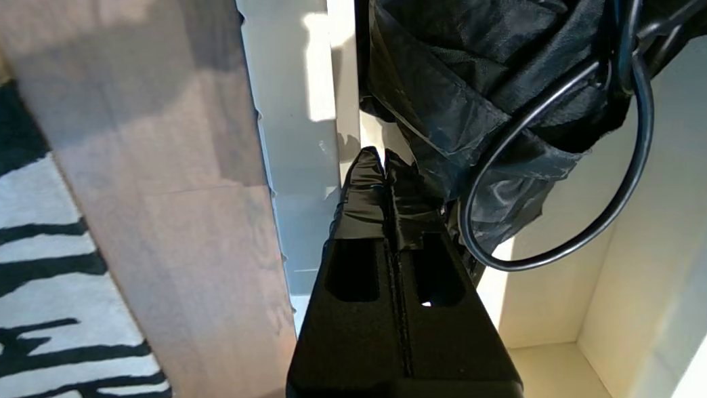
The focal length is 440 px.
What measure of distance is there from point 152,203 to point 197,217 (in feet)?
0.199

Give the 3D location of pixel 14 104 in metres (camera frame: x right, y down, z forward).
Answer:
(-0.384, -0.107, 0.473)

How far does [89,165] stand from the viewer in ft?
1.730

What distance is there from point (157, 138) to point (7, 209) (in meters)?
0.222

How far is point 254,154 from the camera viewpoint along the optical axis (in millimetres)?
554

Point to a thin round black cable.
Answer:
[646,126]

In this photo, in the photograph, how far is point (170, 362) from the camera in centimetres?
73.6

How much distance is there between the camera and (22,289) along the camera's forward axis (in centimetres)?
60.4

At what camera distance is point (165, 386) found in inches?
30.07

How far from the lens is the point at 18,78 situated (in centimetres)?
46.0

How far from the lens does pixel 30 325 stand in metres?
0.640

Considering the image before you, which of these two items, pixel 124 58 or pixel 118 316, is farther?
pixel 118 316

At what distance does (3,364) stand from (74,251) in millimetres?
271

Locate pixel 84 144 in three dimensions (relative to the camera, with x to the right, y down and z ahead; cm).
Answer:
(-32.6, -6.6, 51.2)

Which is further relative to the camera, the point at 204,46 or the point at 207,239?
the point at 207,239

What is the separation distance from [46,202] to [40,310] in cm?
19.8

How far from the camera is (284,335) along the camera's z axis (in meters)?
0.758
